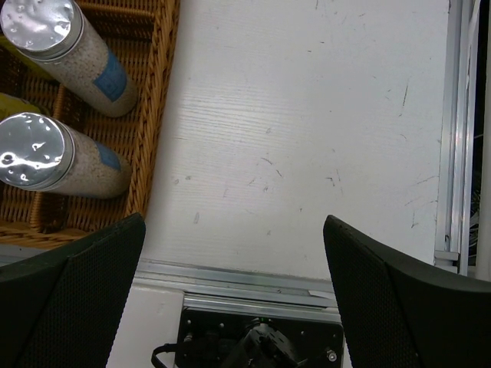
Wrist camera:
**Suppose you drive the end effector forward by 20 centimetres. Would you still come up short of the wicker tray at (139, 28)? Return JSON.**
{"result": true}

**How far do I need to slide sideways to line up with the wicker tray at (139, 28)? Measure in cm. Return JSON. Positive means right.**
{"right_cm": -12.5}

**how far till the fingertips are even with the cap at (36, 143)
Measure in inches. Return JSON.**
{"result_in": 3.1}

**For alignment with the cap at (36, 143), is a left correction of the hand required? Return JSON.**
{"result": true}

